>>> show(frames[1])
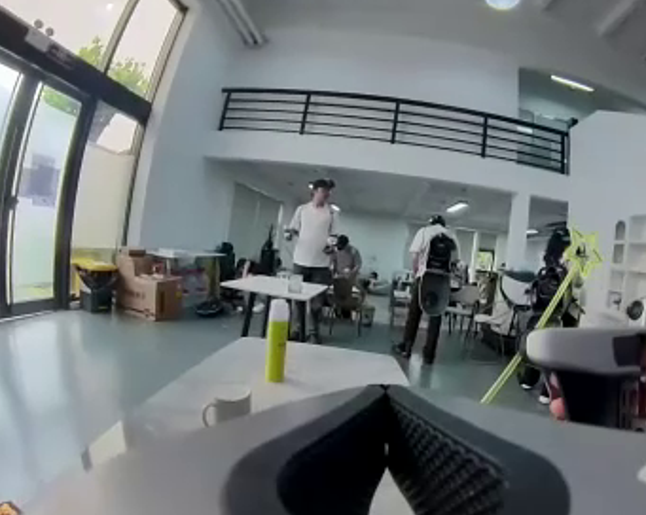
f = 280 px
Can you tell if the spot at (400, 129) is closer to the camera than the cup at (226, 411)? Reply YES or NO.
NO
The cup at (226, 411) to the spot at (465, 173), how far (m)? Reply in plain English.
Roughly 4.28 m in a straight line.
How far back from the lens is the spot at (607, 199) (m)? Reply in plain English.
About 2.51 m.
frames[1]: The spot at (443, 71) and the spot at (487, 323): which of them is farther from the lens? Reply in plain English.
The spot at (443, 71) lies farther out.
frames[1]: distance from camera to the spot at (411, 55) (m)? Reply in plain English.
Estimated at 4.07 m.
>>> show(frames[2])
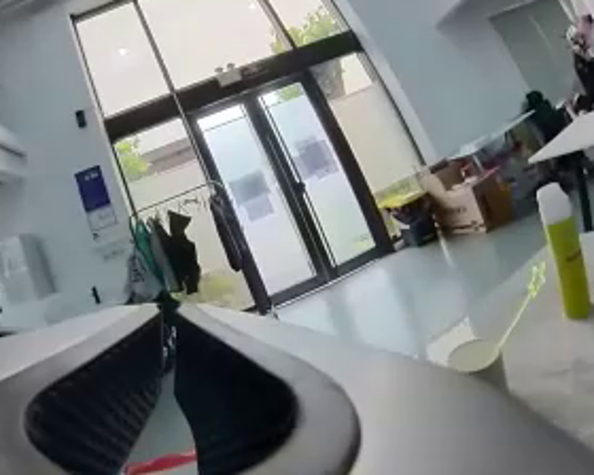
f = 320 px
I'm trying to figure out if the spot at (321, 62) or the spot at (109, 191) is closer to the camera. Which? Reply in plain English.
The spot at (109, 191) sits closer.
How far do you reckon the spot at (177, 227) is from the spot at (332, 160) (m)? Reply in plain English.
Just about 1.98 m.
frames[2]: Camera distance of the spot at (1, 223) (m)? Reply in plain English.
I'd estimate 2.49 m.
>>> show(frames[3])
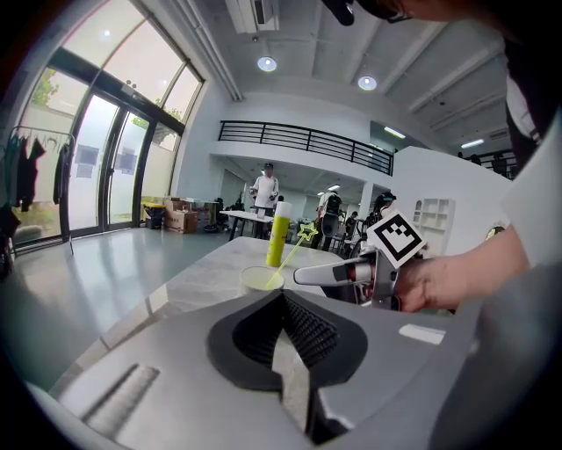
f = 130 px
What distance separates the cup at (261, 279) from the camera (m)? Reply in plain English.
Roughly 0.23 m from the viewpoint.
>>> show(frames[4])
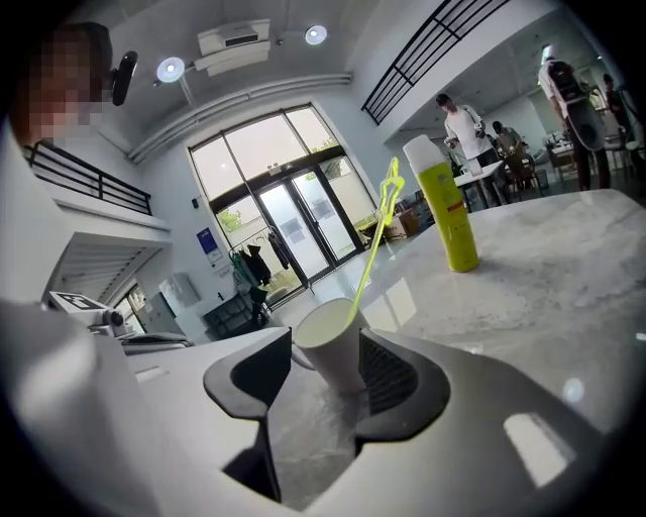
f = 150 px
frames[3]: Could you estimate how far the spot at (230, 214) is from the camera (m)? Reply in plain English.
The camera is 1.74 m from the spot at (230, 214).
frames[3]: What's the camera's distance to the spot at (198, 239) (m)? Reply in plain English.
Maybe 2.60 m.
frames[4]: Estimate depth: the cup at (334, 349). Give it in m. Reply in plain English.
0.13 m, roughly.
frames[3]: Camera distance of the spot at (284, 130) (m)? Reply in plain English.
About 3.73 m from the camera.
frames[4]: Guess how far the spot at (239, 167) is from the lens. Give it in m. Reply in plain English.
The spot at (239, 167) sits about 2.91 m away.
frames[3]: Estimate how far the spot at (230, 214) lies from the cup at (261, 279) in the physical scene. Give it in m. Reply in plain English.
Somewhere around 1.66 m.
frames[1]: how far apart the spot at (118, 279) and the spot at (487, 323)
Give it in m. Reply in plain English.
Roughly 4.53 m.
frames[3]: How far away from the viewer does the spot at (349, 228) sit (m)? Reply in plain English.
Around 3.70 m.
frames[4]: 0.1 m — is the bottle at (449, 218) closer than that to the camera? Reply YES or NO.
NO
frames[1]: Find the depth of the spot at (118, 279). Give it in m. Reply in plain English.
It's about 3.32 m away.
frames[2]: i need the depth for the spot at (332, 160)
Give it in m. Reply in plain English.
The spot at (332, 160) sits about 3.88 m away.
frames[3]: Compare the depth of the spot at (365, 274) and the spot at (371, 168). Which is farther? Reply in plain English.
Looks like the spot at (371, 168).
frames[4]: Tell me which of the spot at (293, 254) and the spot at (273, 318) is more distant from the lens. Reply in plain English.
Probably the spot at (293, 254).
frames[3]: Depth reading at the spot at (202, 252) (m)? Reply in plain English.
I'd say 2.07 m.
